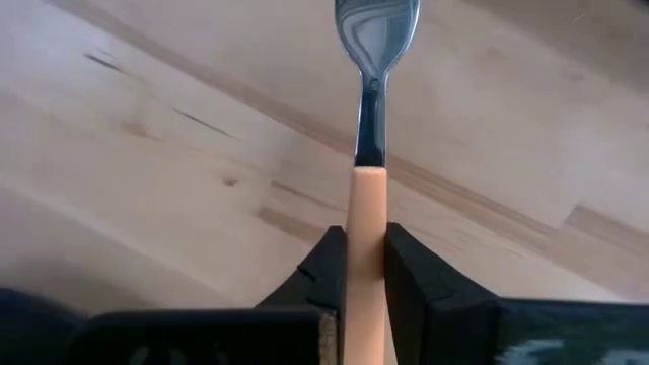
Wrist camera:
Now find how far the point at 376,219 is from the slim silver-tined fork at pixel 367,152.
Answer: About 0.021m, straight-line.
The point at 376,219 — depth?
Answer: 0.100m, roughly.
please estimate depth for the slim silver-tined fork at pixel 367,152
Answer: Around 0.100m.
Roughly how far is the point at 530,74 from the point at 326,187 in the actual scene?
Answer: That's roughly 0.091m.
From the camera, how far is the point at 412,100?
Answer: 0.131m, roughly.
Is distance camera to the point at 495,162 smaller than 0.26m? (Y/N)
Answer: Y
